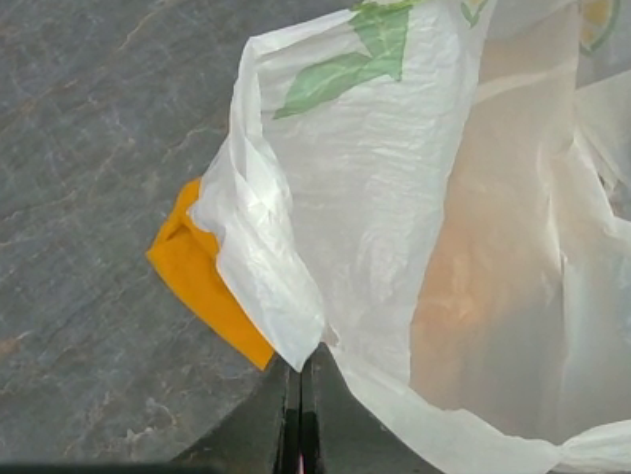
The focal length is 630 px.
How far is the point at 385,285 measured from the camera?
179 mm

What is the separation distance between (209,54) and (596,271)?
35.3cm

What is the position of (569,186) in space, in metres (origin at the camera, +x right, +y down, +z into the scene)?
(0.138, -0.027, 0.341)

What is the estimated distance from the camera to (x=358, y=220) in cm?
18.5

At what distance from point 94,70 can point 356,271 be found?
0.442m

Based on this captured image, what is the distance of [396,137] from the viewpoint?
0.192 meters

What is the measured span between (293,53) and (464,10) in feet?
0.188

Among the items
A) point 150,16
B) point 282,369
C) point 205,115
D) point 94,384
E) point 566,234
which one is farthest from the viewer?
point 150,16

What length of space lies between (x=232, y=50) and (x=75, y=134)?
0.485 feet

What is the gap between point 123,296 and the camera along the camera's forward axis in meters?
0.456

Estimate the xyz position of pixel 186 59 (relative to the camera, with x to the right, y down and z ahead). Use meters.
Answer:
(-0.108, -0.149, 0.533)

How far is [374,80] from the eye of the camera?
189mm

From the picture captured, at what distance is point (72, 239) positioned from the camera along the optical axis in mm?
479

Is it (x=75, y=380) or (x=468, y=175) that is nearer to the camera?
(x=468, y=175)

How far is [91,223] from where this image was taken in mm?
483

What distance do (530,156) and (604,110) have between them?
47 millimetres

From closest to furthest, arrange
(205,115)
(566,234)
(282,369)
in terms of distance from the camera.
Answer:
(282,369)
(566,234)
(205,115)

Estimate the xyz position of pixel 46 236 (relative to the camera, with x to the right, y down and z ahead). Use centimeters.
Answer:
(-21.0, 0.0, 48.3)

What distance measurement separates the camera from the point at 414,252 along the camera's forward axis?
0.186 m

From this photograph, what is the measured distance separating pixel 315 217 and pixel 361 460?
0.345ft

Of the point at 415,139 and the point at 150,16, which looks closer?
the point at 415,139

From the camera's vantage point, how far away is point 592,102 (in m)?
0.342

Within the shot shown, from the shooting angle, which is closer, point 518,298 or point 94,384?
point 518,298
